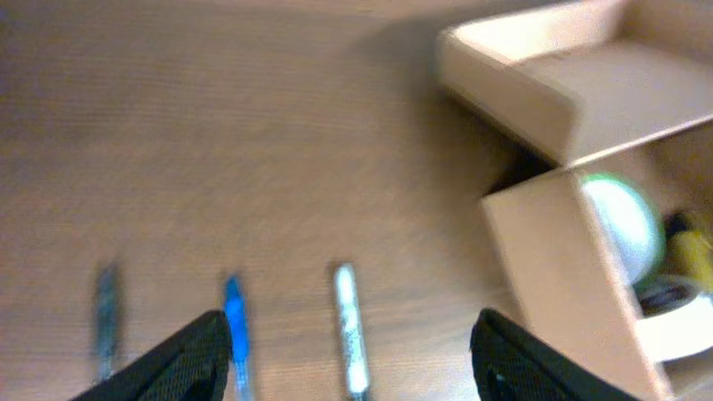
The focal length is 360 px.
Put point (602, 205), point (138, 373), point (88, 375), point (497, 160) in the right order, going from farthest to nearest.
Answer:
point (497, 160), point (602, 205), point (88, 375), point (138, 373)

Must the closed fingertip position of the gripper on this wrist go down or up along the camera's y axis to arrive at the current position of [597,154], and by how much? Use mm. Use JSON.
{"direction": "up", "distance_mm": 61}

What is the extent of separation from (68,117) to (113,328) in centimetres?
15.1

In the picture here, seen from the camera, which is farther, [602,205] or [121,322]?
[602,205]

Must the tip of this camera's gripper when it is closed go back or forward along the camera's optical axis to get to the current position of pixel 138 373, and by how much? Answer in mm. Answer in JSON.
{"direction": "back", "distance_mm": 34}

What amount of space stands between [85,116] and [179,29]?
0.10 metres

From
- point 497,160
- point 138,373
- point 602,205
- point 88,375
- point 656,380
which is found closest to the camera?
point 138,373

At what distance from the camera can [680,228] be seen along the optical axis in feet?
1.04

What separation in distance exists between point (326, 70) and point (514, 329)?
0.26 meters

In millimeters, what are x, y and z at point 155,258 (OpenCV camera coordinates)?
(-141, 40, 250)

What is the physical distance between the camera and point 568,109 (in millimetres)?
207

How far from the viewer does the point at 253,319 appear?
25.4 centimetres

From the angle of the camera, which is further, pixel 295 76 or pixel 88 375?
pixel 295 76

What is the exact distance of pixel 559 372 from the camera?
61 mm

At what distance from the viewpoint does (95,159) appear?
25.4 cm

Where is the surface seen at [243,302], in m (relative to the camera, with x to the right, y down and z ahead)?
(-0.081, 0.071, 0.254)

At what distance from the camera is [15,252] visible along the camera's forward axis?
235 millimetres

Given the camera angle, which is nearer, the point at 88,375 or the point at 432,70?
the point at 88,375

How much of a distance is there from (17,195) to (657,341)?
41.7 cm

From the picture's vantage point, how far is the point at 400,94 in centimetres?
30.5

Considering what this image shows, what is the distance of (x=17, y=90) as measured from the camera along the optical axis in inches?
9.93

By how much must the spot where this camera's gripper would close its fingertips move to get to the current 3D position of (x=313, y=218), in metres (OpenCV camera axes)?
(-0.033, -0.021, 0.179)

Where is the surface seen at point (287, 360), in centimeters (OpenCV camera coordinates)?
(-5.0, 11.2, 25.4)

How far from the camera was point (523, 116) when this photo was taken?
0.24 m

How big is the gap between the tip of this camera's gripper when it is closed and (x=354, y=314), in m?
0.18

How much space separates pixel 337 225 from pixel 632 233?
0.22 meters

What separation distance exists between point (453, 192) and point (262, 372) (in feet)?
0.65
